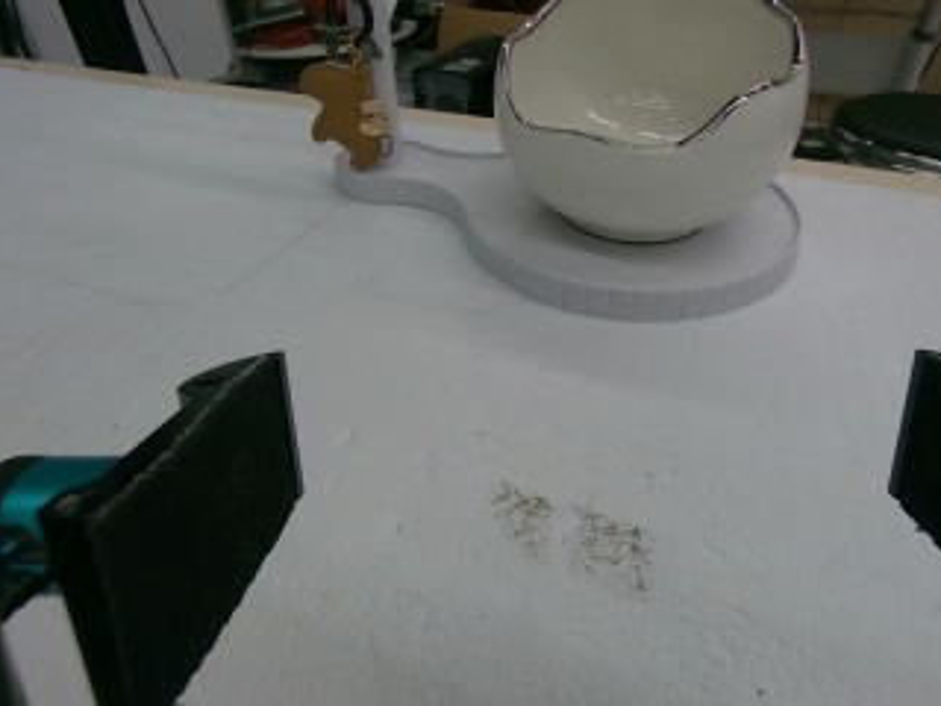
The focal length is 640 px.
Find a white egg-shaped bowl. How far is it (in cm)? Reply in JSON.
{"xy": [654, 89], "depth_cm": 32.3}
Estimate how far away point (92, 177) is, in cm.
37.9
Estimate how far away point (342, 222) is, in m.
0.337
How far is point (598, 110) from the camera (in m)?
0.325
